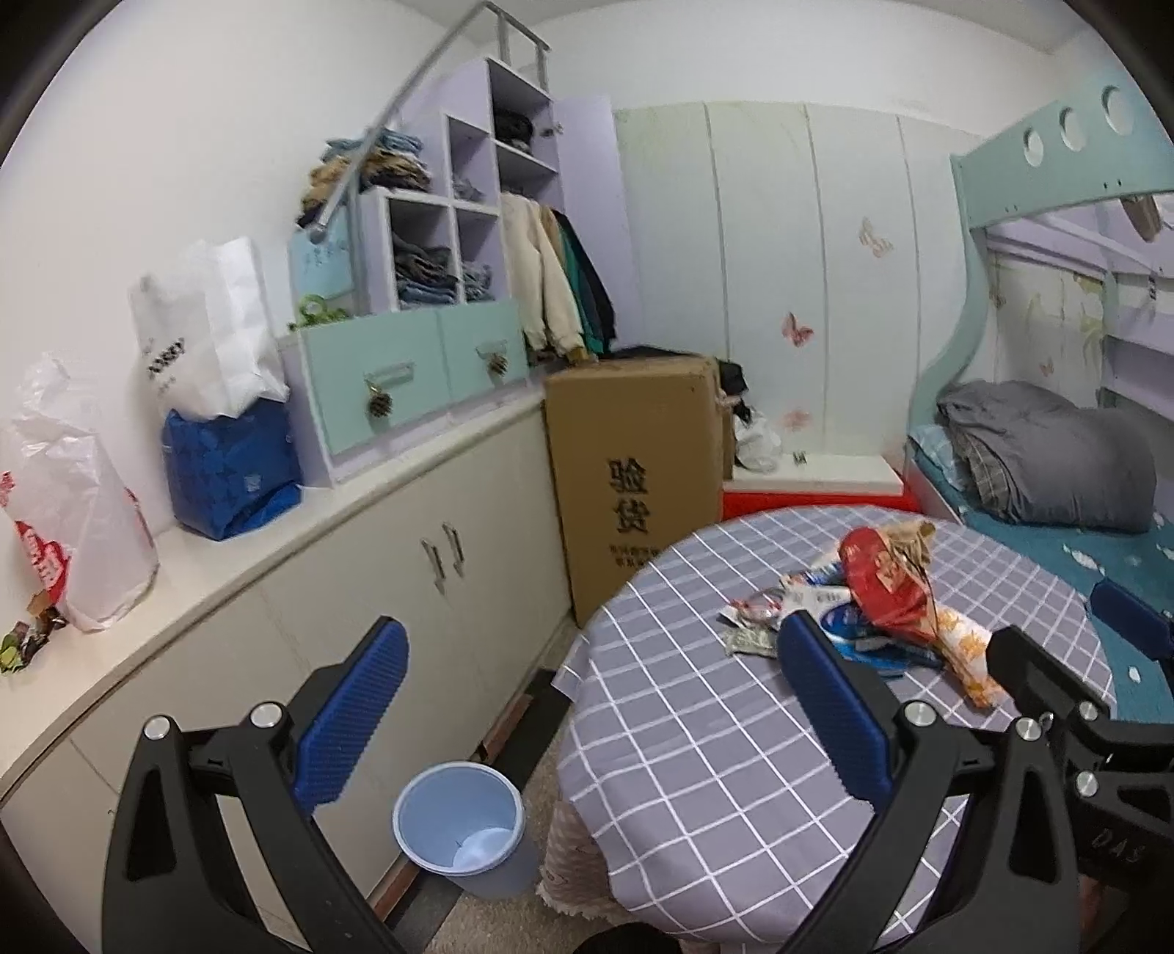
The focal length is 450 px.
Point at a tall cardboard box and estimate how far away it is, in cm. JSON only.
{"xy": [633, 432], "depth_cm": 115.5}
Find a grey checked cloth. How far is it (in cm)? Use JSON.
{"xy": [695, 770], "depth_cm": 26.3}
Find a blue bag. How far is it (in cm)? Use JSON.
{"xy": [234, 475], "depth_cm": 56.3}
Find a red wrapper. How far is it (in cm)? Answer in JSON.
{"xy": [894, 597], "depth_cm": 29.3}
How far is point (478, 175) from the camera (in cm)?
110.8
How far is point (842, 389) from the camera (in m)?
1.539
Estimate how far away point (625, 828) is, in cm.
23.1
